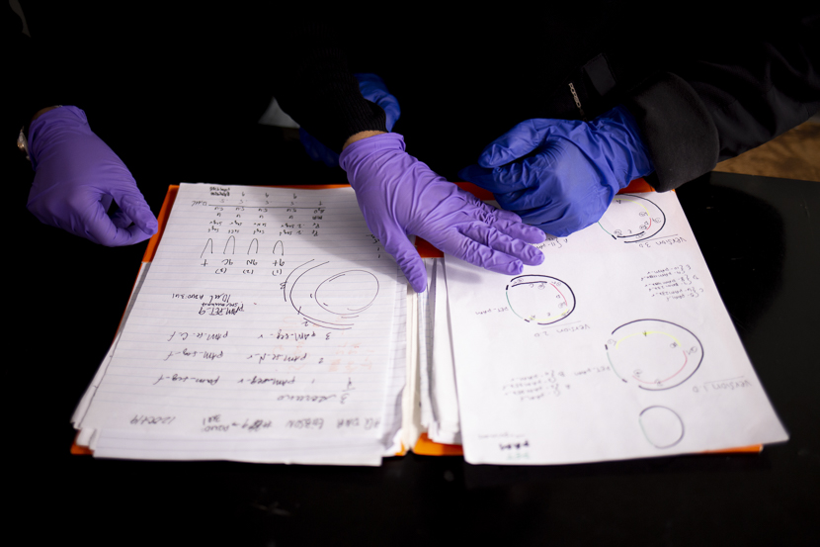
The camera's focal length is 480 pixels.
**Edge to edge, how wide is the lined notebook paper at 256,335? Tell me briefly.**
That'd be about 23.1 cm.

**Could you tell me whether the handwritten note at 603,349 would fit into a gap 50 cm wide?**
yes

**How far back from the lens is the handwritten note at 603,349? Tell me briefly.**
34.2 cm, roughly.

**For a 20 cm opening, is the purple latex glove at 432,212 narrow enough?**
yes

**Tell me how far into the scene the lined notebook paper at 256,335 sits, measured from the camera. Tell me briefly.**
Depth: 36.6 cm.

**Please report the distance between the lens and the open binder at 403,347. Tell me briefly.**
35.5 cm, roughly.

